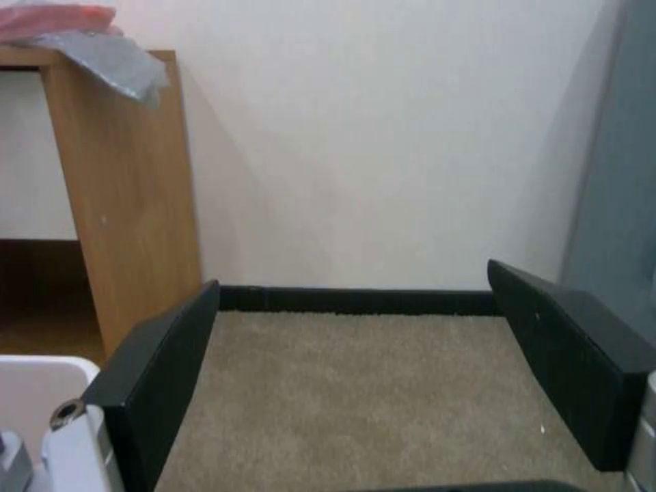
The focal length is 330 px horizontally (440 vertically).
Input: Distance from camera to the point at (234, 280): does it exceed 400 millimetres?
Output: yep
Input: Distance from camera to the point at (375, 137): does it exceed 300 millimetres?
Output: yep
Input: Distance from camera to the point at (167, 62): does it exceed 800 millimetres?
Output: nope
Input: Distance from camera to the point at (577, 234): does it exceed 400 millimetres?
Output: yep
